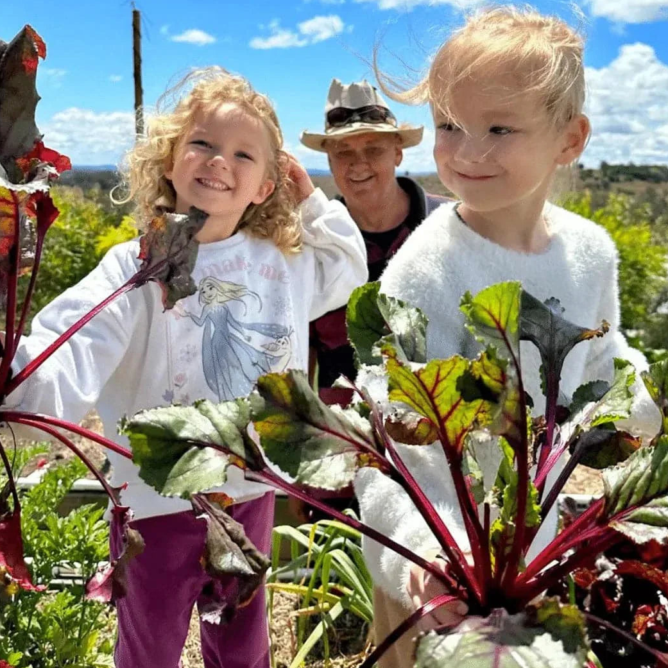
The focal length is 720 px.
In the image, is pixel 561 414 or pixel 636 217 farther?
pixel 636 217

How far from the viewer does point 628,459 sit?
780 millimetres

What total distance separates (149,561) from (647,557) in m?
1.00

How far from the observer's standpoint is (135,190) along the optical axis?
1.79m

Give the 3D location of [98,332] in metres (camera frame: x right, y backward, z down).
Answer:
(-0.46, -1.42, 0.00)

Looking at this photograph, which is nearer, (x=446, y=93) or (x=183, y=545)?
(x=446, y=93)

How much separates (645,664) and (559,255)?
713 millimetres

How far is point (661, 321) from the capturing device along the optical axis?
6.01 metres

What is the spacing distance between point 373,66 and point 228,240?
0.54 metres

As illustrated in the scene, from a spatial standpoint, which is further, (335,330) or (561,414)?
(335,330)

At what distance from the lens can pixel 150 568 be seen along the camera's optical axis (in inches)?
61.3

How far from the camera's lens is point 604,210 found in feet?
21.1

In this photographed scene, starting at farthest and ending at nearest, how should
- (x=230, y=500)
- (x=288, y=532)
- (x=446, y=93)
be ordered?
(x=288, y=532), (x=446, y=93), (x=230, y=500)

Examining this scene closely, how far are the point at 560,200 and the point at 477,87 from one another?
1.79 feet

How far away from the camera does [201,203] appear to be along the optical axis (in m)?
1.59

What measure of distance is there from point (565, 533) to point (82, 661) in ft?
5.18

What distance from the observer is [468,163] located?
1.20 meters

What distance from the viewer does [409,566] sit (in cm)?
102

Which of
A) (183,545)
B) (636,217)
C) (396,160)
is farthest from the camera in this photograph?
(636,217)

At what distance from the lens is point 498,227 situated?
4.45 ft

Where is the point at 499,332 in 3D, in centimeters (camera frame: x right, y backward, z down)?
(17, -73, 0)

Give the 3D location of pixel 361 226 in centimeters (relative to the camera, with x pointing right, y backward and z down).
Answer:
(10, -268, -40)

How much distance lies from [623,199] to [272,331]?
20.5 ft
